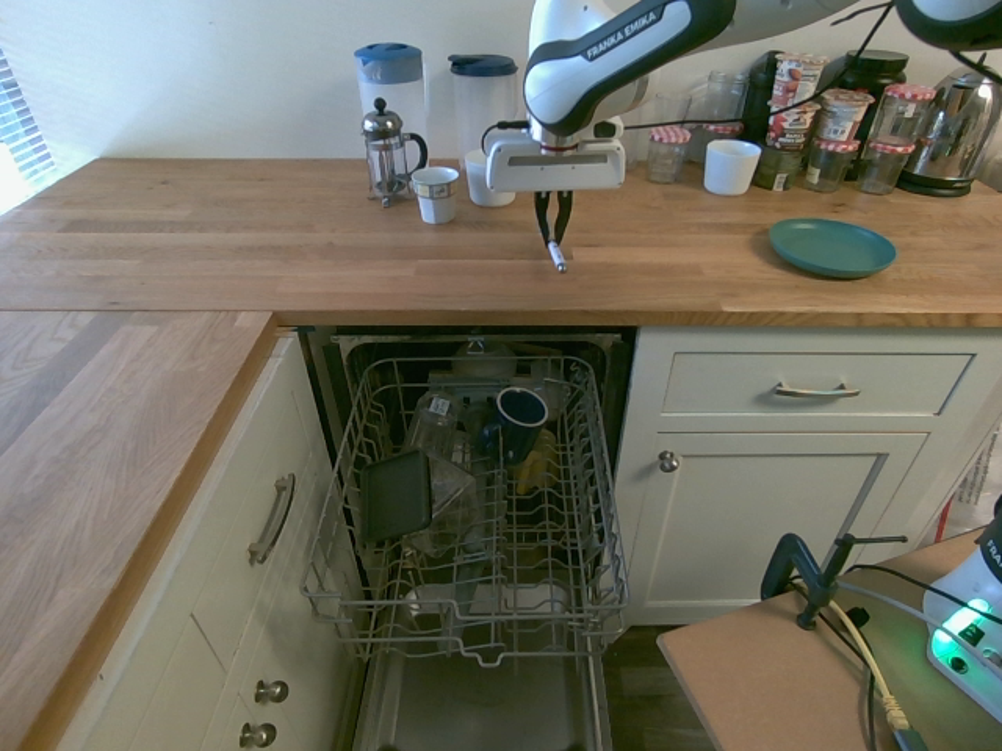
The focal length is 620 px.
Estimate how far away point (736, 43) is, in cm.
59.0
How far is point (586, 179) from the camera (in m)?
0.897
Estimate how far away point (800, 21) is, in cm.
55.9
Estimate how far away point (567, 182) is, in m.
0.898
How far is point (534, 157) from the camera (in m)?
0.873
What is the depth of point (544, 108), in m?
0.694
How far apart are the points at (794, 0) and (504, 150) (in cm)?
40.8
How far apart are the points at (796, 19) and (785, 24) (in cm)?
0.9
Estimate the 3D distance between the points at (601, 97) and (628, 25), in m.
0.075
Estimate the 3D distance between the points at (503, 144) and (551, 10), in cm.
17.5
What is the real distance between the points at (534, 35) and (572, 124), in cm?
16.1
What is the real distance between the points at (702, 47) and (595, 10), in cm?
20.2
